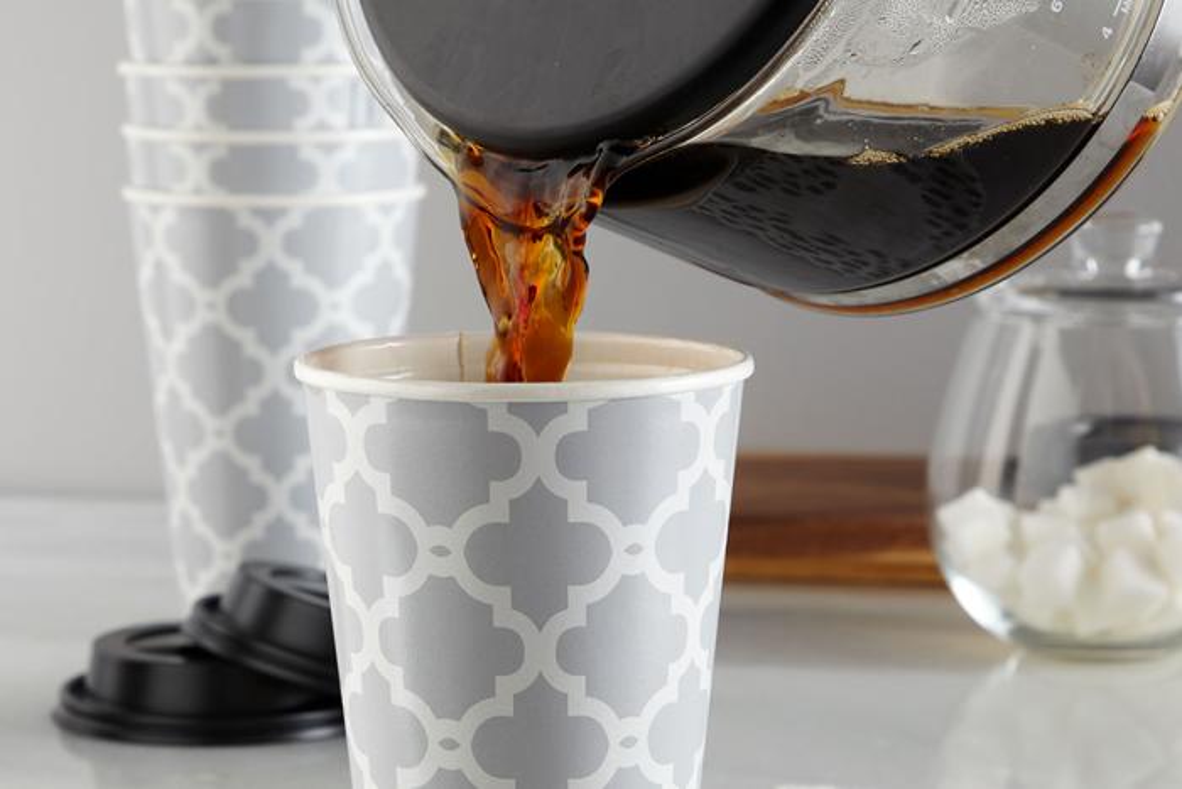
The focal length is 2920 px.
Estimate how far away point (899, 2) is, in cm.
56.6
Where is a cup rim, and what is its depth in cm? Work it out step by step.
Position in the image: (463, 345)
Opposite edges: (294, 369), (753, 369)
Apparent size = 753 − 294 = 459 px
True size ≈ 9.0 cm
Distance from the camera = focal length × true size / apparent size = 2920 × 9.0 / 459 = 57.3 cm
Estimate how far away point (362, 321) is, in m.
0.800
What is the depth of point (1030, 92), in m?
0.573
